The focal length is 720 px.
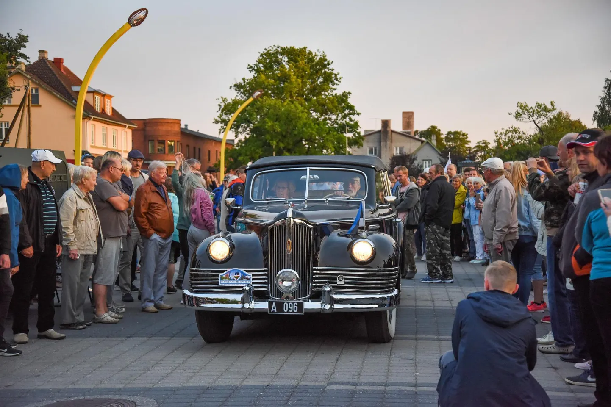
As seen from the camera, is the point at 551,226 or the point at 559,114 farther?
the point at 559,114

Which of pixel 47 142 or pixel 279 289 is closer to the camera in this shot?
pixel 279 289

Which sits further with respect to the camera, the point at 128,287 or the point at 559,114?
the point at 559,114

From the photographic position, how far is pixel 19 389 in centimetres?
607

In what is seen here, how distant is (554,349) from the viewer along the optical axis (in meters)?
7.21

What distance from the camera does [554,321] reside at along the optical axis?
7.22 meters

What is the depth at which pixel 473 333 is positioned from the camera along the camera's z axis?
13.3 feet

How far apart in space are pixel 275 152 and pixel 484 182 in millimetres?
38003

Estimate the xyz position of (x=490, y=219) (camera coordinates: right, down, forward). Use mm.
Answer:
(2301, 201, 9023)

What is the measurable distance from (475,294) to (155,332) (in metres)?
5.27

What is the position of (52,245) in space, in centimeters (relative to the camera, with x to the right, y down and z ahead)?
(-293, 48, 839)

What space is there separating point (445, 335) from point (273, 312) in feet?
7.25

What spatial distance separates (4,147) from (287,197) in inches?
168

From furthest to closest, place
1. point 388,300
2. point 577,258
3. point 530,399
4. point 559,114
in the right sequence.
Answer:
point 559,114 > point 388,300 > point 577,258 > point 530,399

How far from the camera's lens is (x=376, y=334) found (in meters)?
7.68

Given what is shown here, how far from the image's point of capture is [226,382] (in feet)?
20.2

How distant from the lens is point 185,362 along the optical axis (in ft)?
22.9

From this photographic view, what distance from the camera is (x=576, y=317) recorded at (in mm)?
6105

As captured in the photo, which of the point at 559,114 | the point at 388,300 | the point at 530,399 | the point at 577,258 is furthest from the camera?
the point at 559,114

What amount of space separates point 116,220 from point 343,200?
9.62 ft

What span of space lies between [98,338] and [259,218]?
2298 mm

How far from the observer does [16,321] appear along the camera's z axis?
809 cm

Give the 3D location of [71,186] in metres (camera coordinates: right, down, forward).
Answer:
(-2.84, -0.21, 8.78)
